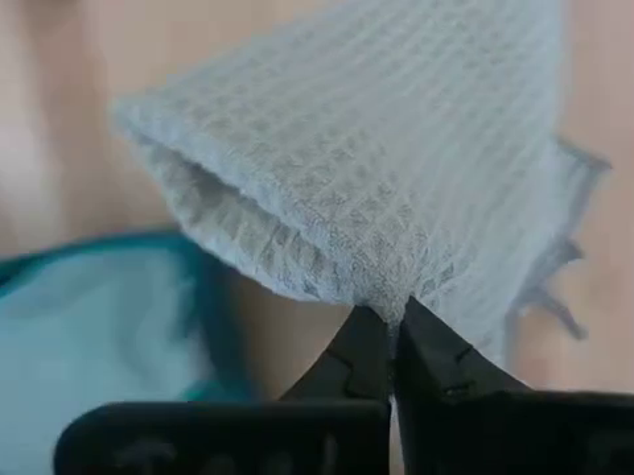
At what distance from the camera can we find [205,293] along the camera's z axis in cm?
23.6

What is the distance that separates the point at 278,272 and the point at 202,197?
3.7cm

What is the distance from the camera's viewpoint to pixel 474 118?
0.177 metres

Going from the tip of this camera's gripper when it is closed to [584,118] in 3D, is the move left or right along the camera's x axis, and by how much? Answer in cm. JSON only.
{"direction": "right", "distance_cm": 11.6}

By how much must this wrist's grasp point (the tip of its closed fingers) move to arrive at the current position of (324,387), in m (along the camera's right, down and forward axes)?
(-0.015, 0.002, -0.048)

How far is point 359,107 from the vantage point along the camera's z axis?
0.500 feet

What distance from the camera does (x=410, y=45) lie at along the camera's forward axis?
176mm

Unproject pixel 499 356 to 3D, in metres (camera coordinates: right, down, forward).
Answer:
(0.101, 0.066, 0.230)

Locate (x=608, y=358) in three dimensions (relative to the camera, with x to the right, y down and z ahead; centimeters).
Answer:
(15.9, 6.6, 22.3)

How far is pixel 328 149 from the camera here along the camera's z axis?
13.7 centimetres

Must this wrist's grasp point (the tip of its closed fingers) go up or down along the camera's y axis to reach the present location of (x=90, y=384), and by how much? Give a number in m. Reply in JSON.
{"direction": "down", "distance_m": 0.068}

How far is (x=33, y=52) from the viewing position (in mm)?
233

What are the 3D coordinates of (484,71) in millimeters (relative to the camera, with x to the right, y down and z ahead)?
(74, -73, 185)

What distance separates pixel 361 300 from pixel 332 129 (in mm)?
64

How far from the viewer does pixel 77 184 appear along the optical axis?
244mm

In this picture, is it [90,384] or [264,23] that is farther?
[90,384]

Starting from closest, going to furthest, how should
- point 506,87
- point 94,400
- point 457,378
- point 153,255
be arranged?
point 457,378 → point 506,87 → point 153,255 → point 94,400

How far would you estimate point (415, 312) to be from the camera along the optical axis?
92 millimetres

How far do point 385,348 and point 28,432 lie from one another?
293 mm

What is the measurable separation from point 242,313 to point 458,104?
0.520 feet

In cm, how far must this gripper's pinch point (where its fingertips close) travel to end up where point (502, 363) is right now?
15.9

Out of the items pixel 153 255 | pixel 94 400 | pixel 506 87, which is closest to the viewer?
pixel 506 87

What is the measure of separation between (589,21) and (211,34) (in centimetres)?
18.4

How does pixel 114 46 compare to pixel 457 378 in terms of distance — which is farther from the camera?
pixel 114 46

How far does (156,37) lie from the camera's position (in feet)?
0.730

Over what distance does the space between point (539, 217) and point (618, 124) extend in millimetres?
62

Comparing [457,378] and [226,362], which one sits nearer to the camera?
[457,378]
